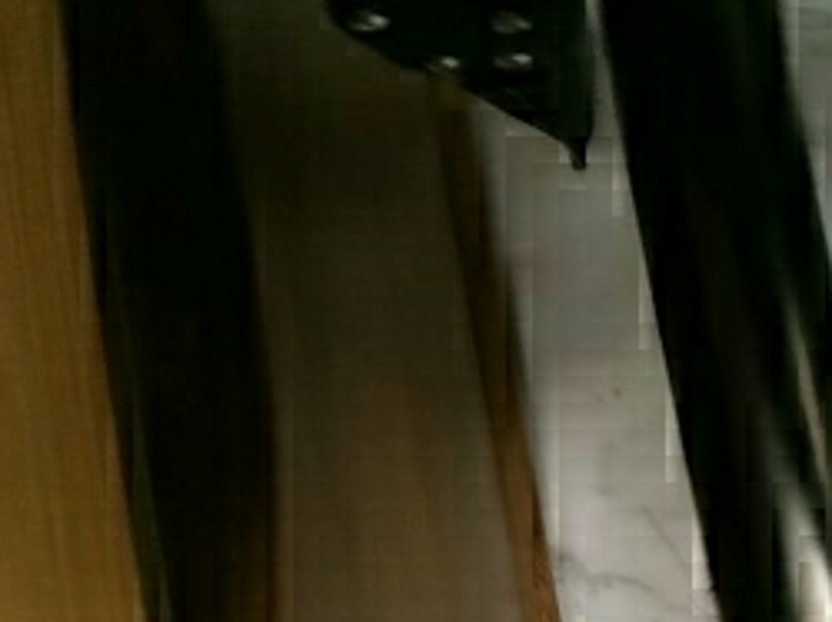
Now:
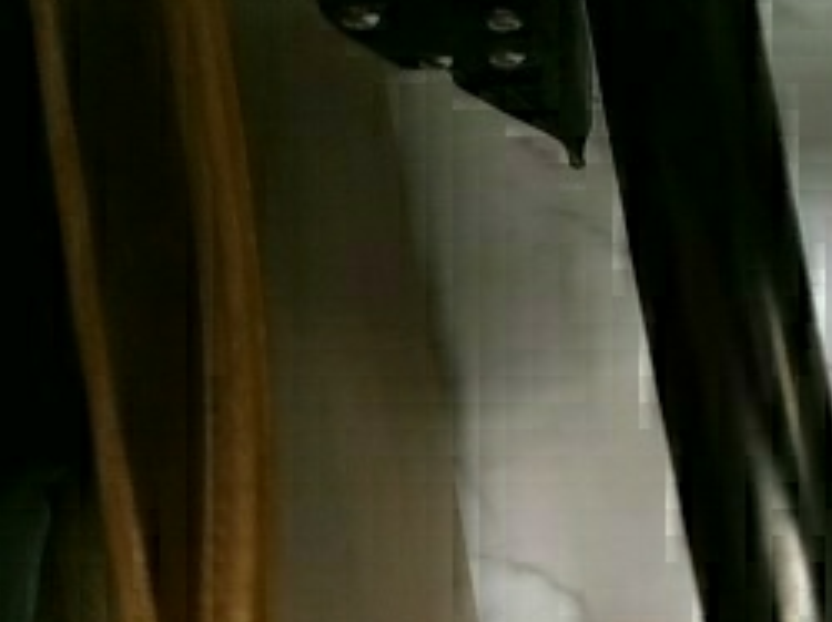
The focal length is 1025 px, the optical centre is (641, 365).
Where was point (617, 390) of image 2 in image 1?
hidden
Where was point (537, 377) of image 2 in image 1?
hidden
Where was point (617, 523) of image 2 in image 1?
hidden
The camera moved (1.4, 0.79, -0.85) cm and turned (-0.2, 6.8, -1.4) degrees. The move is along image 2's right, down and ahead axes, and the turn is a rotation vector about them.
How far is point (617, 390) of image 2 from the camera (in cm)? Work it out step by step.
Match in image 1: hidden, so can't triangulate
Estimated depth ≈ 20.8 cm
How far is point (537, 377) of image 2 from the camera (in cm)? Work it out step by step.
Match in image 1: hidden, so can't triangulate
Estimated depth ≈ 20.9 cm
